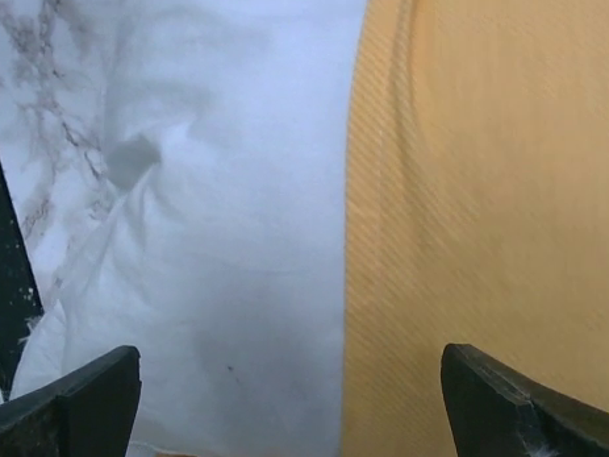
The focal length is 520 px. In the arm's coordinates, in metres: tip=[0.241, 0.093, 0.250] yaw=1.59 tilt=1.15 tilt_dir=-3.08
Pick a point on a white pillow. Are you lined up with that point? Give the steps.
White pillow: pixel (211, 271)
Spot straight below the gripper: (304, 370)
Offset right in the picture ≈ -0.032 m
Offset up in the picture ≈ 0.035 m
Picture right, in the arm's axes = (cos(yaw), sin(yaw)) = (cos(1.59), sin(1.59)) = (-0.019, 1.000)
Picture up, in the arm's axes = (-sin(yaw), cos(yaw)) = (-1.000, -0.019)
Move = offset right · picture right + offset up · picture up = -0.032 · (-0.019, 1.000) + 0.035 · (-1.000, -0.019) = (-0.034, -0.033) m
New position = tip + move = (0.241, 0.093) + (-0.034, -0.033) = (0.207, 0.060) m
Distance to move = √((-0.034)² + (-0.033)²) = 0.047 m
Lined up (within 0.02 m)? 0.047 ≥ 0.02, so no
